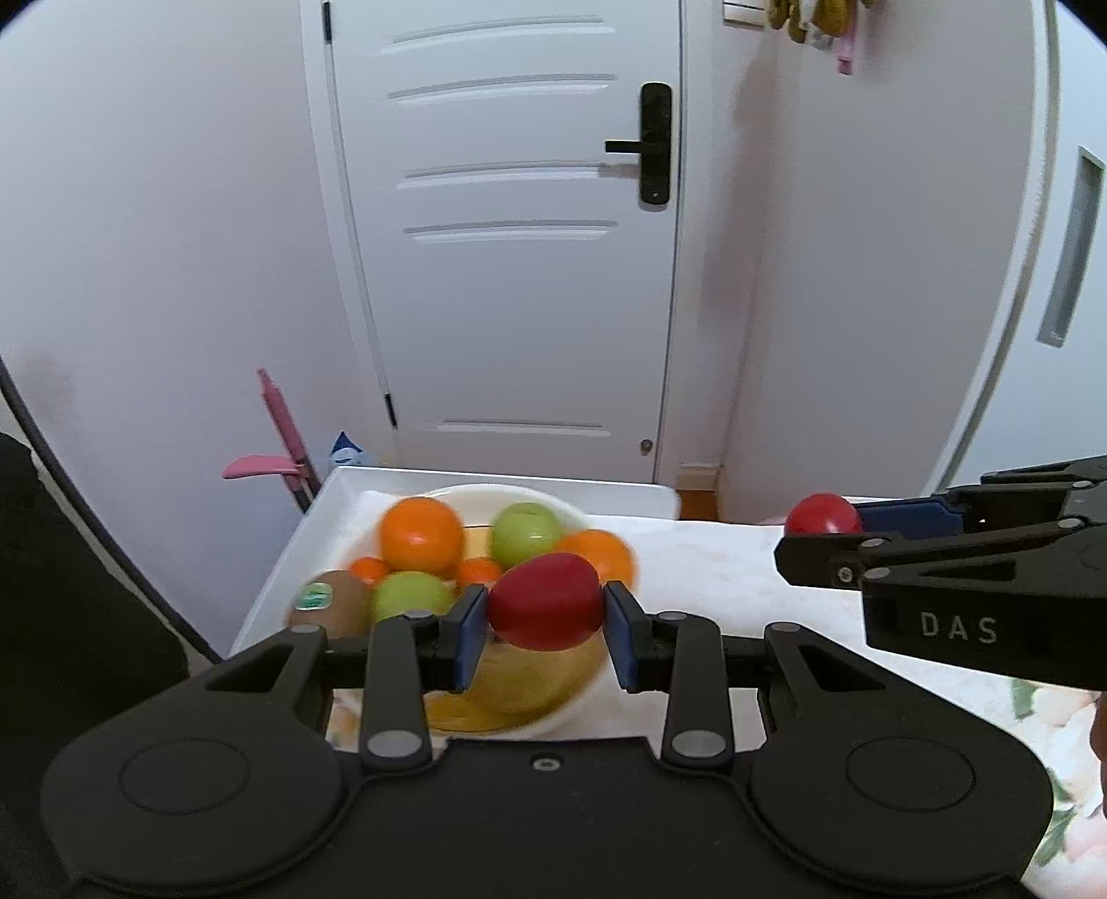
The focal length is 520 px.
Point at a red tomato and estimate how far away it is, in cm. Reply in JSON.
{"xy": [547, 604], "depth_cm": 14.1}
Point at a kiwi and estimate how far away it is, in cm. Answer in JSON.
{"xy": [336, 600], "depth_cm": 26.2}
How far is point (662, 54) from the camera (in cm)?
77.0
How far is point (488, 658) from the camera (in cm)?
24.5
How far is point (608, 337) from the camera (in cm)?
123.2
